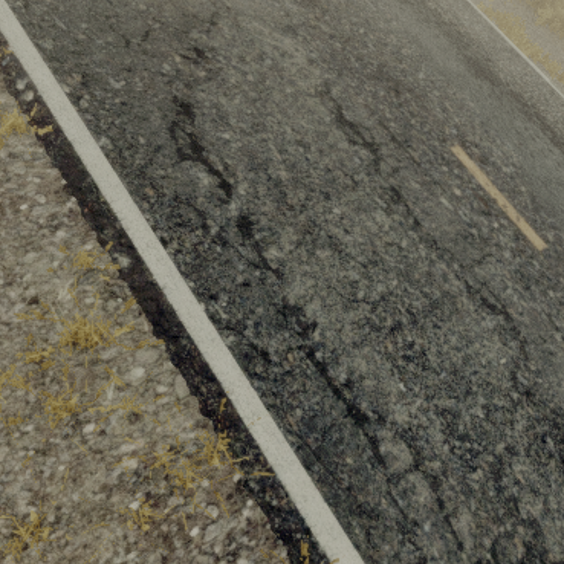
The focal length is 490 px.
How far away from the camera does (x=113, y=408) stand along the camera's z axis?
10.3 ft

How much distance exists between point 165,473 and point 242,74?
3.73 m

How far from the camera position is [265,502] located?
3.08 metres

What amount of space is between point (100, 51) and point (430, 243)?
3428mm

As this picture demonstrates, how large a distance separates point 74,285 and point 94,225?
0.49 metres

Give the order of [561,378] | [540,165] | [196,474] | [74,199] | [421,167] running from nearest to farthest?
[196,474]
[74,199]
[561,378]
[421,167]
[540,165]

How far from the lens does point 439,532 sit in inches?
125

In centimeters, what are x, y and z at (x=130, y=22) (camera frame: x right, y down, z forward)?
(-141, -247, 476)

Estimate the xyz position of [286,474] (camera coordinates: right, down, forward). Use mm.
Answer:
(45, 1211, 3126)

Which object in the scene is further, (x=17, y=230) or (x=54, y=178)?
(x=54, y=178)

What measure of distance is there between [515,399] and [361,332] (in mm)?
1423

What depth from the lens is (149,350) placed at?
3383 mm

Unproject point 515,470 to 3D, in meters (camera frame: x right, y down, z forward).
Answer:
(1.77, 1.41, 3.56)

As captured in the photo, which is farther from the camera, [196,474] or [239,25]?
[239,25]

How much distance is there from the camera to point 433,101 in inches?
226

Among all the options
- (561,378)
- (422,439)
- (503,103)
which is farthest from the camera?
(503,103)

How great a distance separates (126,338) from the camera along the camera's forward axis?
3.38 meters

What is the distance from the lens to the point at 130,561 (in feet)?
9.20

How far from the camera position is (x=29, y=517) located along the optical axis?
278cm

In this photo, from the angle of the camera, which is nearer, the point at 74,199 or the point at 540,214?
the point at 74,199

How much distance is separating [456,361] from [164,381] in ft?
7.42

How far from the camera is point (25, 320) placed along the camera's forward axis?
3.29 metres

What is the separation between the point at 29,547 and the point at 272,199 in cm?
283
